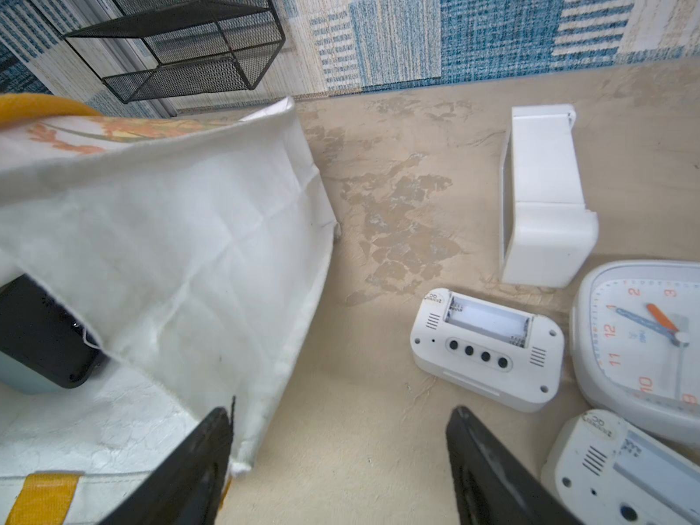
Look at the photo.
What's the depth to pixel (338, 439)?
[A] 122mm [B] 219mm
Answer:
B
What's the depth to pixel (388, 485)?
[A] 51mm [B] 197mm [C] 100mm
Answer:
B
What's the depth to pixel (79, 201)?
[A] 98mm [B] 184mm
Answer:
A
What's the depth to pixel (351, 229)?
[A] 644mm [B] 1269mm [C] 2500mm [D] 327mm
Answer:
D
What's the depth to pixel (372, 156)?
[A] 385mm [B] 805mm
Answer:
A
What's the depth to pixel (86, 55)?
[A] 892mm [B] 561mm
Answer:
B
